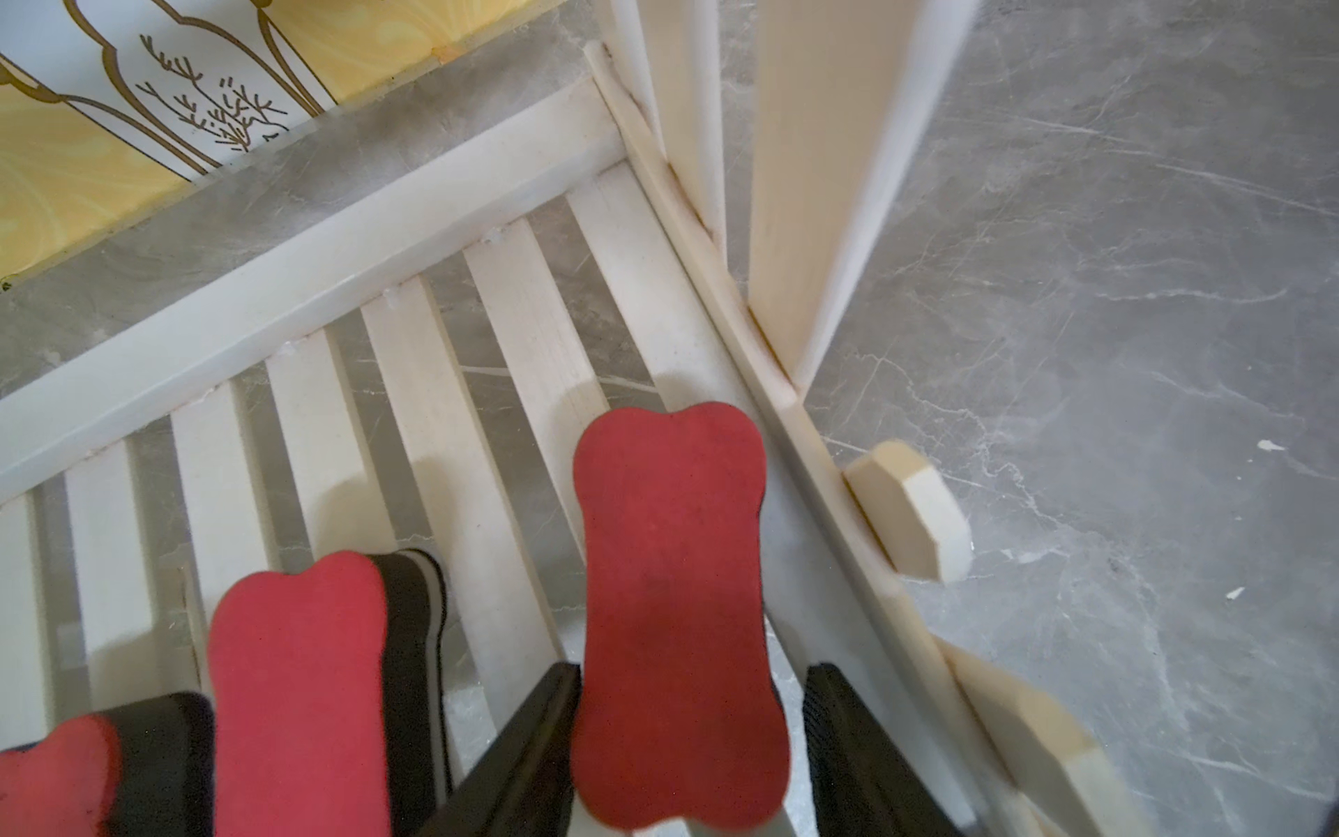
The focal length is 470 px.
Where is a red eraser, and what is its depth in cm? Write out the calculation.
Location: (681, 748)
Opposite edges: (588, 617), (763, 616)
Size in the image = sqrt((763 - 588)**2 + (617 - 616)**2) = 175 px
True size ~ 3.2 cm
Depth = focal length * true size / size in the image = 470 * 3.2 / 175 = 8.6 cm
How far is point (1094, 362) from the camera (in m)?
0.24
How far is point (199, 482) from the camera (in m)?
0.13
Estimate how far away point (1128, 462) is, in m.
0.23
